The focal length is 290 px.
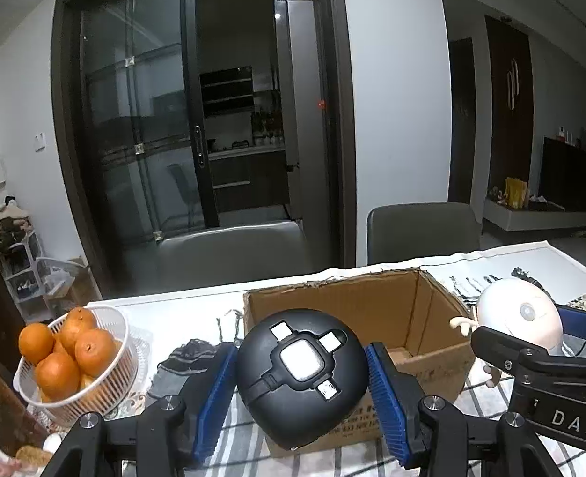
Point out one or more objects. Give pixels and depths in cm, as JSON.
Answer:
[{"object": "black dome-shaped gadget", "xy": [302, 374], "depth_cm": 9.5}, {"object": "open cardboard box", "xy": [379, 313], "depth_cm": 36.8}]

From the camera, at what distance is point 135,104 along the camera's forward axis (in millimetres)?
1223

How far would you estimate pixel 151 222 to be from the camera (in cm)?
149.0

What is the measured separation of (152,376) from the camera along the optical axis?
0.394 metres

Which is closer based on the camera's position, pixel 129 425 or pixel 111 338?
pixel 129 425

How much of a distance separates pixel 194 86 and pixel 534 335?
4.975ft

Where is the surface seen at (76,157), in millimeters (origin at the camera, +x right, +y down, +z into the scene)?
(-1189, -494, 1223)

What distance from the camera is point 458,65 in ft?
7.726

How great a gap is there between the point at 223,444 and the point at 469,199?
3.201 meters

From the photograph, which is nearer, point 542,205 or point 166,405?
point 166,405

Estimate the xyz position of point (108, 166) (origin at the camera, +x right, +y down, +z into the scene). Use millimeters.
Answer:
(-1012, -431, 1322)

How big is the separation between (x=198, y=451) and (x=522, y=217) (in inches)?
114.88

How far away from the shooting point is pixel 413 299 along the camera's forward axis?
368mm

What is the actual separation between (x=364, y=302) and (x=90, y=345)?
1.265 feet

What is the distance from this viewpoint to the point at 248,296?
0.327 m

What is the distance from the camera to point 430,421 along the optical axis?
61 millimetres

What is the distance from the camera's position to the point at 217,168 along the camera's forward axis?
3.157 meters

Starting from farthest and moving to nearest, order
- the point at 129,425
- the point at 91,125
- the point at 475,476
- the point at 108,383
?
the point at 91,125 → the point at 108,383 → the point at 475,476 → the point at 129,425
